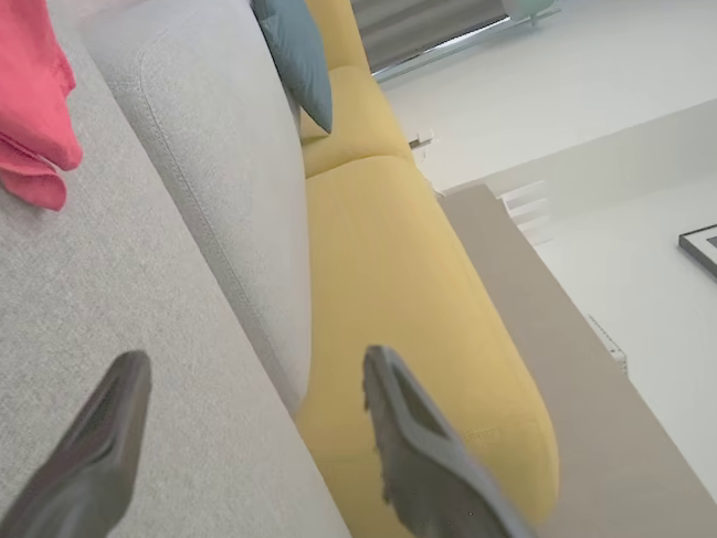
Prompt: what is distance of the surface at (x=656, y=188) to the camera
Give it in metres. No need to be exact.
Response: 2.18 metres

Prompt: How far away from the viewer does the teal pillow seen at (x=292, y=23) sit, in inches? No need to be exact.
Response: 65 inches

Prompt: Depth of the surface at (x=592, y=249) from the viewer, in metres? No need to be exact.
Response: 2.01 metres

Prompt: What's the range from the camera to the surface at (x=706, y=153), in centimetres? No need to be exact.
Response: 214 centimetres

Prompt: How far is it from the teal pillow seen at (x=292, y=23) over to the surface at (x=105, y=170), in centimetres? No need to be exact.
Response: 150 centimetres

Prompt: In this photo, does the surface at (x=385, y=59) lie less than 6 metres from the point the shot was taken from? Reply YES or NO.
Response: YES

